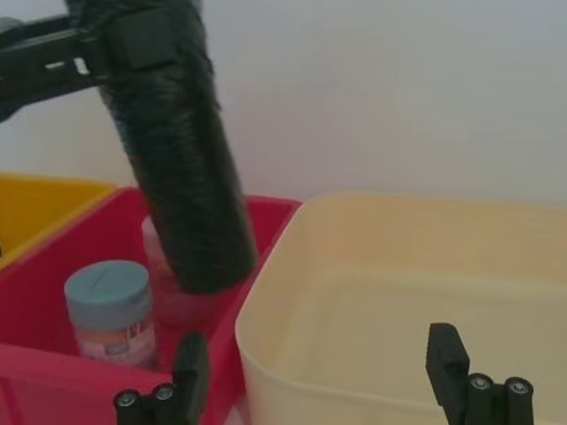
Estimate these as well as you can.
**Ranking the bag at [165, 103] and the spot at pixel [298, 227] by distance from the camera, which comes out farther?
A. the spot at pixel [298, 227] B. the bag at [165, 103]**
A

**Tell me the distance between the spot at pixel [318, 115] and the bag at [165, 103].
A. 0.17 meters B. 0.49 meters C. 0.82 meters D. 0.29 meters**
D

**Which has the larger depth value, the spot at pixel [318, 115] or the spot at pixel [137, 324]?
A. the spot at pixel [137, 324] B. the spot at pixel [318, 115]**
B

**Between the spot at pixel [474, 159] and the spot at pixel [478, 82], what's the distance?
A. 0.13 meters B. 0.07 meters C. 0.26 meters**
B

